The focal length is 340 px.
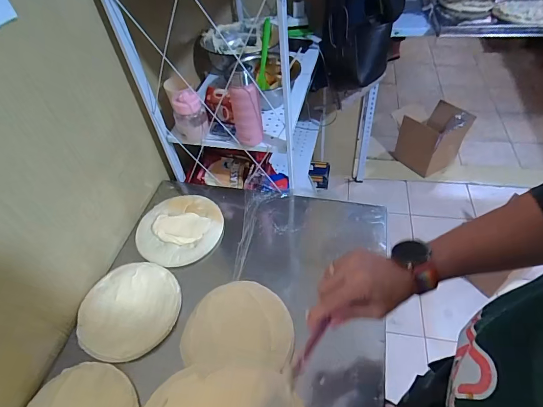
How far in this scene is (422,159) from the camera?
5.934 feet

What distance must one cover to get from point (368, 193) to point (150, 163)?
1232 mm

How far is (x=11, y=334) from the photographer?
57.7 cm

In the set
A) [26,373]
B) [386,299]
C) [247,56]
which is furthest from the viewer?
[247,56]

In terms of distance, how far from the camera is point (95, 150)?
69.4cm

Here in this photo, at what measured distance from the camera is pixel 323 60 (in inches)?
45.84

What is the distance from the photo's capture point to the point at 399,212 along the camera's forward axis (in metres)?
1.701

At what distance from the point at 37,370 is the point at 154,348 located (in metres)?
0.207

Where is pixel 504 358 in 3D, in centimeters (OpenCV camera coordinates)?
(13.9, 9.3, 20.4)

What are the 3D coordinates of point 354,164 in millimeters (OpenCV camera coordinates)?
(457, -214, 1863)

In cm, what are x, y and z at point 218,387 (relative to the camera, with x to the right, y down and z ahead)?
(-6.0, 20.6, 38.0)

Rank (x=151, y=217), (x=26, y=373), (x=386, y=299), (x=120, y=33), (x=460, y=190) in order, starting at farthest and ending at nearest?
(x=460, y=190) > (x=151, y=217) > (x=120, y=33) > (x=26, y=373) > (x=386, y=299)

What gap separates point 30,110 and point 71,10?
196mm

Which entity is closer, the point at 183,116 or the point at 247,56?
the point at 183,116

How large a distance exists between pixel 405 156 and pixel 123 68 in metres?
1.496

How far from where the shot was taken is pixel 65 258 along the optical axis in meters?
0.660

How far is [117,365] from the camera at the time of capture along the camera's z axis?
2.053 feet

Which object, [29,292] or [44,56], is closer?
[44,56]

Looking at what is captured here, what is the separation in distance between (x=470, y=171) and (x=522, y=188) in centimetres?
24.7

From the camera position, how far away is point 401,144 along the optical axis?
176.1cm

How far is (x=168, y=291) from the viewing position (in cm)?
69.8

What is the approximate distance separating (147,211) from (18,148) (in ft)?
1.290

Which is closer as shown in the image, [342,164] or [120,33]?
[120,33]
